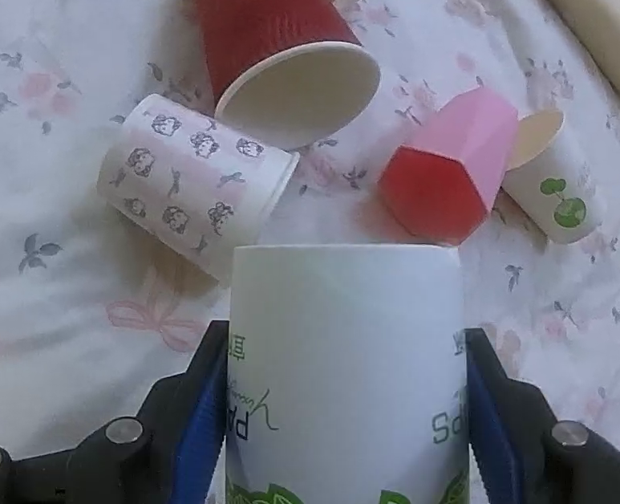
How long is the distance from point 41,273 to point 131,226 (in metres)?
0.050

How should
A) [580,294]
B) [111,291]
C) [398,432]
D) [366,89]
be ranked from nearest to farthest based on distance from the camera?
[398,432] → [111,291] → [366,89] → [580,294]

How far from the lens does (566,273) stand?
0.341 metres

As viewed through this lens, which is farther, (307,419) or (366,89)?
(366,89)

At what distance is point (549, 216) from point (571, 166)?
0.129 ft

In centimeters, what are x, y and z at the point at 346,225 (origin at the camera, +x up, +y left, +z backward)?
(1.5, -2.1, -28.2)

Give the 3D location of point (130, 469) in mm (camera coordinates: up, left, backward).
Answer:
(-37, 31, -75)

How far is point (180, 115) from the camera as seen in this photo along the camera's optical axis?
7.73 inches

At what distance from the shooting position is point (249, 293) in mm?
96

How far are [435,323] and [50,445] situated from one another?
0.174m

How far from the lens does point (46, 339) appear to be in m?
0.196

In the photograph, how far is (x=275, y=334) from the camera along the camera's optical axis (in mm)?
91

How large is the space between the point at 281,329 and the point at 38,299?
0.162m

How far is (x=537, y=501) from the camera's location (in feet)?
0.214

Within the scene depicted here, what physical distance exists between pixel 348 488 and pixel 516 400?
36 mm

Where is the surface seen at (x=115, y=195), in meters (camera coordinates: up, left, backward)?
(0.023, 0.082, -0.196)

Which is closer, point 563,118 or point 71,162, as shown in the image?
point 71,162

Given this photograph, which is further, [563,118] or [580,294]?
[580,294]

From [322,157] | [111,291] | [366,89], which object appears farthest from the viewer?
[322,157]

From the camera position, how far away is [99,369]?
0.202 metres

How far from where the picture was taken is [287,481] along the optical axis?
8.6 cm

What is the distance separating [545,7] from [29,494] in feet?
1.799

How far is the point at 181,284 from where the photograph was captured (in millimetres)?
232
